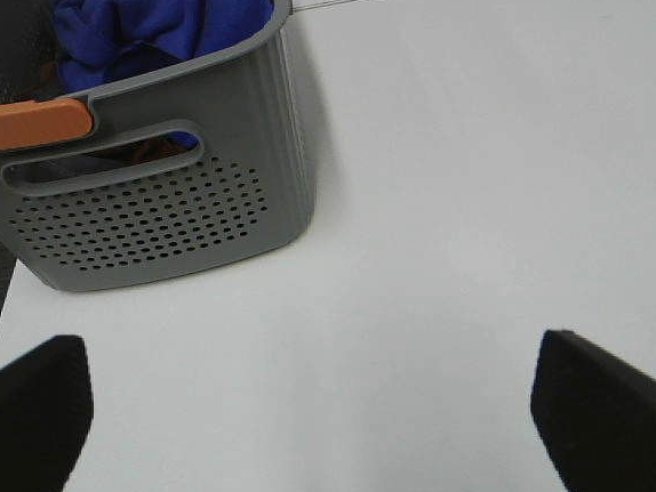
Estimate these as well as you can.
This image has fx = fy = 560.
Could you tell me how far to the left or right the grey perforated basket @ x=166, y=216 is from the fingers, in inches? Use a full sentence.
Relative to the jaws, the side-to-side position of the grey perforated basket @ x=166, y=216 is 3.8 in to the left.
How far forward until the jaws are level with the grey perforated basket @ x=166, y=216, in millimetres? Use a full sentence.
The remaining forward travel before the fingers are even with the grey perforated basket @ x=166, y=216 is 264 mm.
